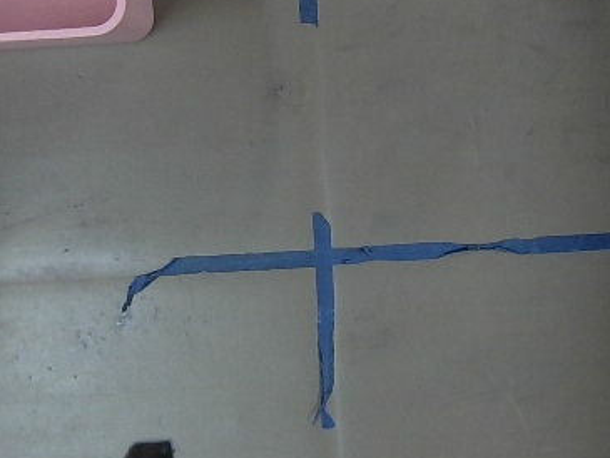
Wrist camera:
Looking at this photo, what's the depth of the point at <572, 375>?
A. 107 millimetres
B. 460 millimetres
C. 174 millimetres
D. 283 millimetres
B
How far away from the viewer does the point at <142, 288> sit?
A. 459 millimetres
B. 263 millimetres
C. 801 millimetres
A
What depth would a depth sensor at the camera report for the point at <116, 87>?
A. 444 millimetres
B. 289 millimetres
A
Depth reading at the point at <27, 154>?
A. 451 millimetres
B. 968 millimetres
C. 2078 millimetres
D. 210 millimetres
A
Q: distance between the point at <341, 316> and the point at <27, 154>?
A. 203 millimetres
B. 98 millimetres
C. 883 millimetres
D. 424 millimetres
A
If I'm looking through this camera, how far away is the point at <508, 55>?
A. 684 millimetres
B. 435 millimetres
B
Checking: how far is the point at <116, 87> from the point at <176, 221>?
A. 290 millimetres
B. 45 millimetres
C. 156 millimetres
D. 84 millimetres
D
